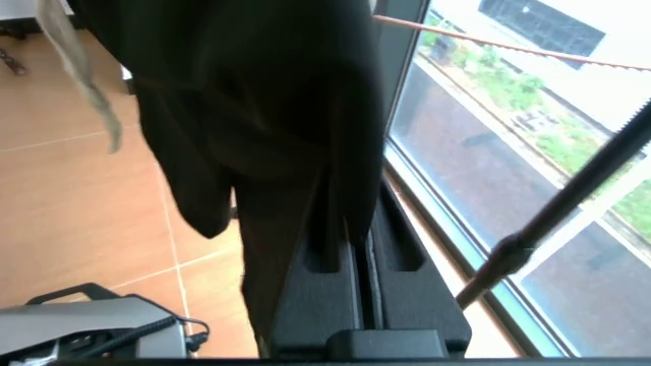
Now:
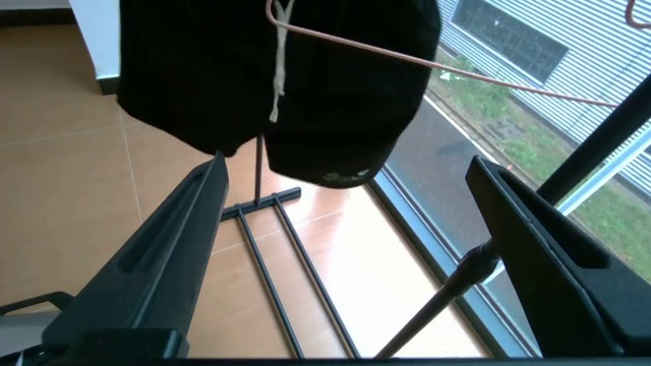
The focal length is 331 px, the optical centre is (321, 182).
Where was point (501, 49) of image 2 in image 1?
[532, 37]
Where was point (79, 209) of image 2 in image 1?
[109, 205]
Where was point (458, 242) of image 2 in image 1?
[486, 235]
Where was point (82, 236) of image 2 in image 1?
[112, 230]
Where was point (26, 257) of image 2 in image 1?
[61, 250]
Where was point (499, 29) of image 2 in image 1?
[529, 17]
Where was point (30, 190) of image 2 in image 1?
[63, 186]
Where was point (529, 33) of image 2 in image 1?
[562, 18]
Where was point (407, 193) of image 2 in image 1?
[430, 189]
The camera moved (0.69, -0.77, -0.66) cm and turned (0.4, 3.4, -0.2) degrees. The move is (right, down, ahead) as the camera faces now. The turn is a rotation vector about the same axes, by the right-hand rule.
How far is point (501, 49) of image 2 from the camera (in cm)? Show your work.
Match in image 1: (532, 37)
Lens distortion: small
With the camera's turn undone = (532, 37) rotated by (-0.4, -3.4, 0.2) degrees = (505, 45)
Parallax in x = 505 - 501 = 4 px, too small to triangulate
Depth: about 88.0 cm
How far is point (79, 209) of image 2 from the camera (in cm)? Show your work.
Match in image 1: (109, 205)
Lens distortion: small
With the camera's turn undone = (109, 205) rotated by (-0.4, -3.4, 0.2) degrees = (80, 208)
Parallax in x = 80 - 79 = 1 px, too small to triangulate
Depth: about 125.0 cm
